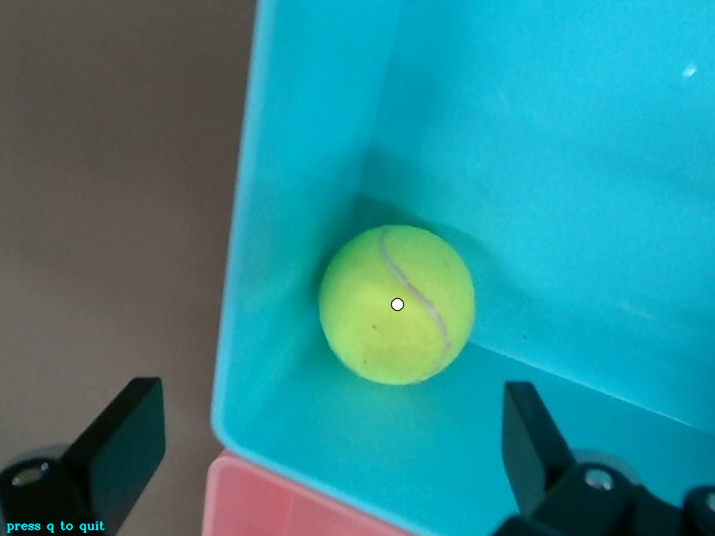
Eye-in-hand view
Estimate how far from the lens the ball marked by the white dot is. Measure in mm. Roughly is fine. 224 millimeters
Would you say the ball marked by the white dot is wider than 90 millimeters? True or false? false
